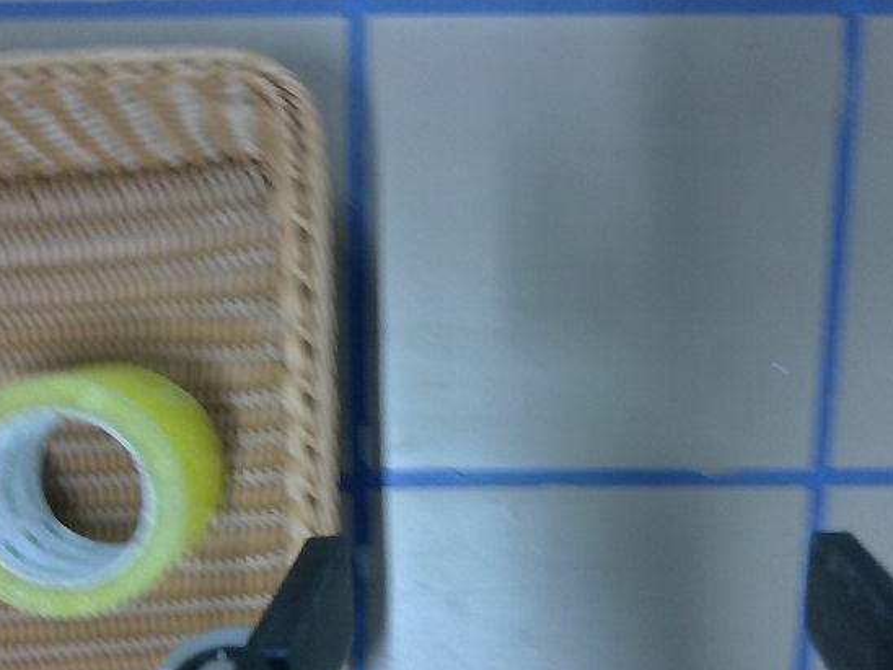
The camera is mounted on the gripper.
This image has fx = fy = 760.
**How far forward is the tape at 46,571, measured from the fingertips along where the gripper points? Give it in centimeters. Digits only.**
16.4

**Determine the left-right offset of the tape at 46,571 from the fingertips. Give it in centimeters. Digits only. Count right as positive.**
-23.0

